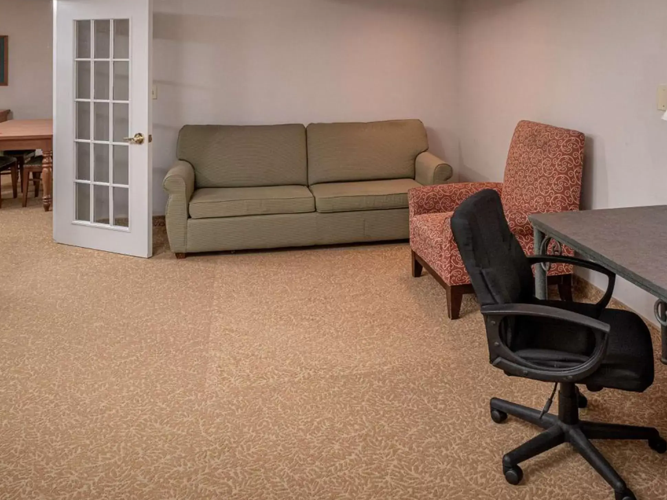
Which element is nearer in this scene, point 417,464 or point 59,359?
point 417,464

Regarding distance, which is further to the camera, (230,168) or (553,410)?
(230,168)

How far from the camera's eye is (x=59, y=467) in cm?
254

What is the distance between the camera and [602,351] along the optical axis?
2.09m

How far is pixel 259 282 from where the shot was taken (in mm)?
4580

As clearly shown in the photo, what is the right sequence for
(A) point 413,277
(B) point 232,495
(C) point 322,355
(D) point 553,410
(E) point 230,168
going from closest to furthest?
(B) point 232,495, (D) point 553,410, (C) point 322,355, (A) point 413,277, (E) point 230,168

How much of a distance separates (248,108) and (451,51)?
70.6 inches

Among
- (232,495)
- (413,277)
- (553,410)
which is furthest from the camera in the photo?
(413,277)

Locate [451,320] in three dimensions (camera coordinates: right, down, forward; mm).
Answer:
(629, 374, 3838)

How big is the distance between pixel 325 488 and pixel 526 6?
11.4 ft

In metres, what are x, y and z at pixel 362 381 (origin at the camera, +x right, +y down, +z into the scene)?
(0.13, 0.57, 3.14)

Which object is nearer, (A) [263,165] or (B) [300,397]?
(B) [300,397]

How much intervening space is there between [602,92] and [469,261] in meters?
2.05

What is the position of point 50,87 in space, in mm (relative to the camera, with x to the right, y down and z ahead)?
(-3465, -2002, 8887)

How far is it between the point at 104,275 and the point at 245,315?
4.20 feet

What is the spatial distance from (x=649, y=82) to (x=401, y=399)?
1.92 meters

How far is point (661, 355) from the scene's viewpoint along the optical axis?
3.13m

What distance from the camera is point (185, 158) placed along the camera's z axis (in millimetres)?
5542

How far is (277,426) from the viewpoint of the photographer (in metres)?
2.79

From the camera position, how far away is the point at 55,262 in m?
5.05

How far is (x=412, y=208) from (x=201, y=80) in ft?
7.47

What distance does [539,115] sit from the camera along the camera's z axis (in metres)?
4.51

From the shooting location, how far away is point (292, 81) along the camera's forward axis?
233 inches
